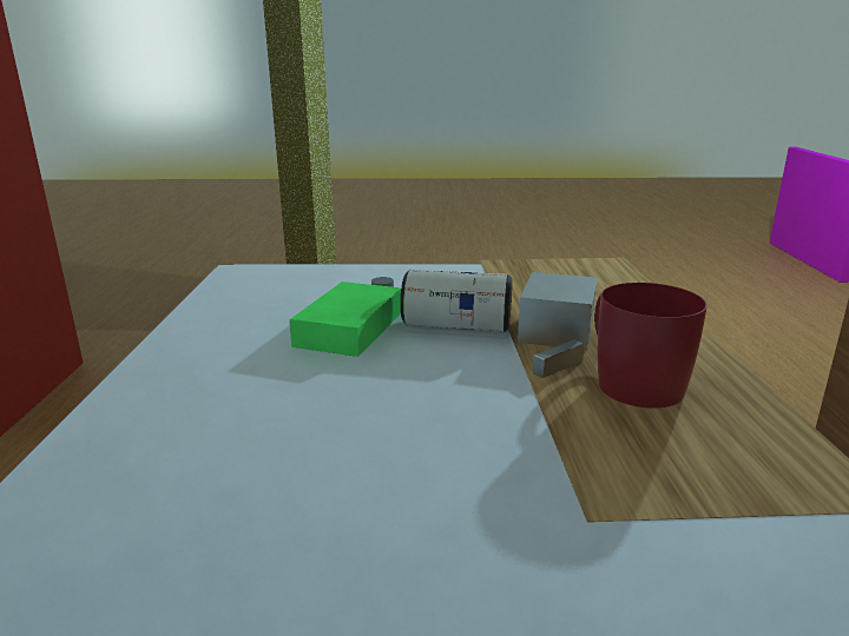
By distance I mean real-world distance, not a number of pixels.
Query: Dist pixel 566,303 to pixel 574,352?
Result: roughly 0.058 m
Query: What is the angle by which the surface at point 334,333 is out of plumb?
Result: roughly 0°
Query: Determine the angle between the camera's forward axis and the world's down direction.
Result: roughly 68°
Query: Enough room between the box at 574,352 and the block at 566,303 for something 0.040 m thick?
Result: no
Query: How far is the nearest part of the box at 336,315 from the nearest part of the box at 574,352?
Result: roughly 0.182 m
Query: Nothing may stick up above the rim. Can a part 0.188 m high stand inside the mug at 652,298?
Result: no
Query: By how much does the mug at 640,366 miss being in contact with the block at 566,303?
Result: roughly 0.010 m
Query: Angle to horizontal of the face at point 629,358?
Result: roughly 87°
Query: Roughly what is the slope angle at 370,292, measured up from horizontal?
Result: roughly 0°
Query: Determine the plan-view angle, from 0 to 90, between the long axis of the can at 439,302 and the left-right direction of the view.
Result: roughly 11°
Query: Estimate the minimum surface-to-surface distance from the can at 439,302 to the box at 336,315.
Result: roughly 0.013 m
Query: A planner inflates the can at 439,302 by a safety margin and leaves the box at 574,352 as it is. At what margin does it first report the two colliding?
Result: roughly 0.075 m
